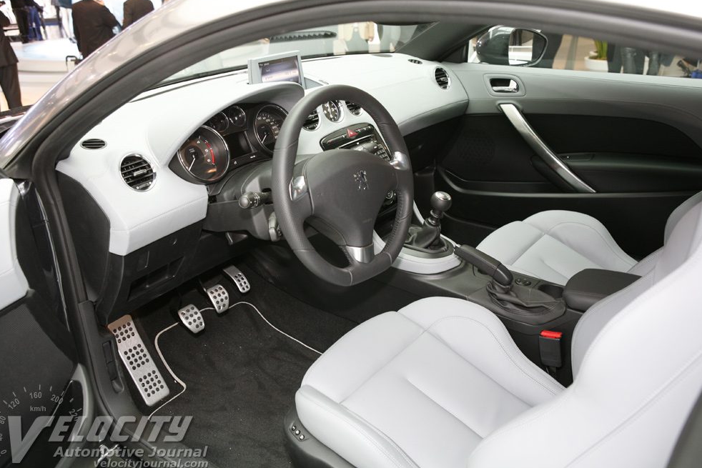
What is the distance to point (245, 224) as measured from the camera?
5.42 ft

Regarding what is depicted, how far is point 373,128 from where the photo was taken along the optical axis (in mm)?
2187

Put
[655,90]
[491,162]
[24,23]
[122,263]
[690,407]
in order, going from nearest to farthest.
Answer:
[690,407] → [122,263] → [655,90] → [491,162] → [24,23]

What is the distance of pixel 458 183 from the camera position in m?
2.94

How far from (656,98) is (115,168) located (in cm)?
218

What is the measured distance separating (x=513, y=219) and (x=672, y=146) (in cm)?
78

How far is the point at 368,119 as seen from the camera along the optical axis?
227 centimetres

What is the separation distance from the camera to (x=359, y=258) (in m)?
1.43

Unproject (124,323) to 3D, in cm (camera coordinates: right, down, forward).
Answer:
(-89, 35, 207)

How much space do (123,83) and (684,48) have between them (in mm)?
897

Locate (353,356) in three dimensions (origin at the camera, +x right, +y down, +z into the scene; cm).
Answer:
(1, 30, 132)

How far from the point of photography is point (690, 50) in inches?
25.0

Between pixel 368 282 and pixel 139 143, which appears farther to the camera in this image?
pixel 368 282

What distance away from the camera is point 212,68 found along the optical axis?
231 cm

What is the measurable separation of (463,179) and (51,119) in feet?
7.22

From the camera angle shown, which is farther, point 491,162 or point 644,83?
point 491,162

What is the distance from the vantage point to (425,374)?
4.31 feet

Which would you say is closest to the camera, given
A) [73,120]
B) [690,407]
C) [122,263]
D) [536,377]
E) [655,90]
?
[690,407]

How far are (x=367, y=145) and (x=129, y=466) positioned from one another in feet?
4.48

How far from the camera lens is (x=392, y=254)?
1.50m

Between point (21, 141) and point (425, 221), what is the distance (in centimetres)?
137

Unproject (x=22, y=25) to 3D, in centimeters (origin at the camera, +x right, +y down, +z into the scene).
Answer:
(-423, -269, 681)

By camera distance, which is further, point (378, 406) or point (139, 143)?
point (139, 143)
